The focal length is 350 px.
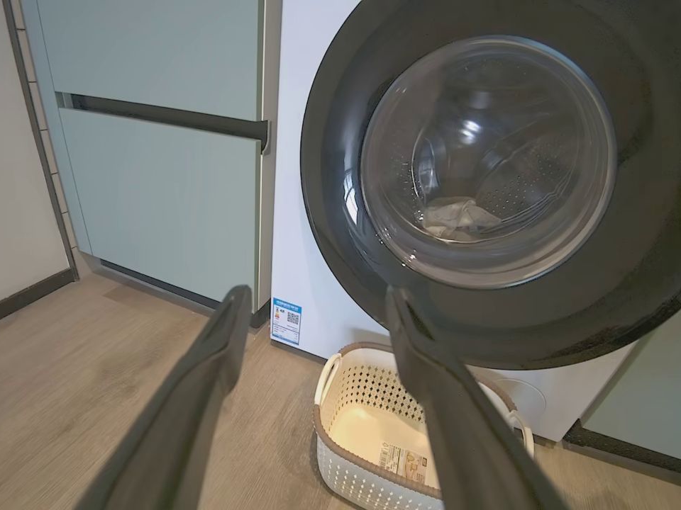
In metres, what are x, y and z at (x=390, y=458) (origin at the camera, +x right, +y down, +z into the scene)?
(0.086, 0.353, 0.610)

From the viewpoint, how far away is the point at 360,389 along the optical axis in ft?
2.227

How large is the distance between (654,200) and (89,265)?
1.302 metres

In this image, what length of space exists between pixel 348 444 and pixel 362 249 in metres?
0.351

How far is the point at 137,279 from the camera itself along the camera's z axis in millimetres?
1034

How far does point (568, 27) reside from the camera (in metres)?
0.367

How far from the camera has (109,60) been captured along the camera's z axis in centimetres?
61.2

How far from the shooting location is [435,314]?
1.827ft

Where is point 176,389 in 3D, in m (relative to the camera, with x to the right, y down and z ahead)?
(-0.032, 0.026, 0.066)

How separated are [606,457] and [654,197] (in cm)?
53.8

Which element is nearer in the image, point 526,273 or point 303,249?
point 526,273

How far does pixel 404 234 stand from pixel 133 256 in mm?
703

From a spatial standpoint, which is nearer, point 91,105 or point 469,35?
point 469,35

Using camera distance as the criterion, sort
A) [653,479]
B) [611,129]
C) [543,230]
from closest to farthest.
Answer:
[611,129] < [543,230] < [653,479]

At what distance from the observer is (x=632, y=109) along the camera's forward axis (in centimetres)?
37.4

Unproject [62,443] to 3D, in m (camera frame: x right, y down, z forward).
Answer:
(-0.495, 0.339, 0.583)

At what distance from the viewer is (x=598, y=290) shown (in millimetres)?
453

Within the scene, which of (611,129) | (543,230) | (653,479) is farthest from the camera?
(653,479)

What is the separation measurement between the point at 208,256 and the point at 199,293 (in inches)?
5.03

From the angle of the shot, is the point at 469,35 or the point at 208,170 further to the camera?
the point at 208,170

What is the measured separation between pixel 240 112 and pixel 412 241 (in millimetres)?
354

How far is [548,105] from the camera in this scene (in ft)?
1.388

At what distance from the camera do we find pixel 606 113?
0.393m
